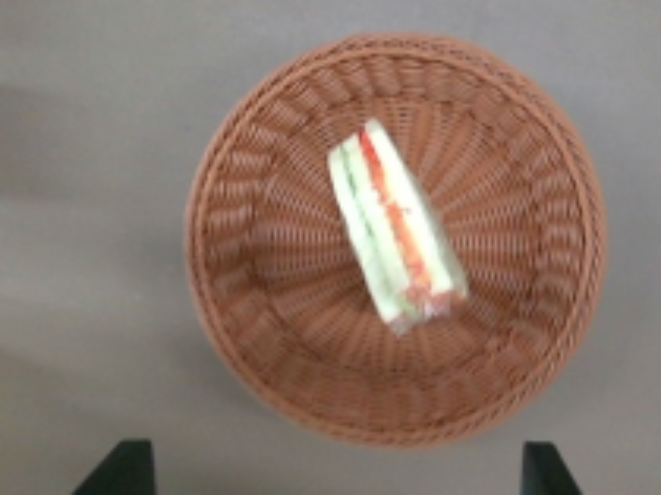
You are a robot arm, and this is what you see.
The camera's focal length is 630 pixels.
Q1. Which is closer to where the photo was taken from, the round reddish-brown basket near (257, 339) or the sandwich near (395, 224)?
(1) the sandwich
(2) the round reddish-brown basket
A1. (1)

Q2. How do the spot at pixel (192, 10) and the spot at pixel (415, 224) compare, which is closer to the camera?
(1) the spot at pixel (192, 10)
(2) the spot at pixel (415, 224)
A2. (2)

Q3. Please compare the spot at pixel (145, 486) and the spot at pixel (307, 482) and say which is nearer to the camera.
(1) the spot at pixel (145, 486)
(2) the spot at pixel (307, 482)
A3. (1)

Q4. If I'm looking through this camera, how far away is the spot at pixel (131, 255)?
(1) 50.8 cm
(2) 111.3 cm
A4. (1)

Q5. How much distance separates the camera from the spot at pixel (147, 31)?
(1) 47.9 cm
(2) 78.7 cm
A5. (1)

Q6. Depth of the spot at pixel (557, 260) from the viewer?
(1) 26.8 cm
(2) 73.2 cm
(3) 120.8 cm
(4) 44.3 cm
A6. (4)

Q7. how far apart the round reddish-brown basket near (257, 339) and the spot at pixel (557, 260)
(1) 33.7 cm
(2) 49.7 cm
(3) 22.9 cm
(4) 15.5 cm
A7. (3)

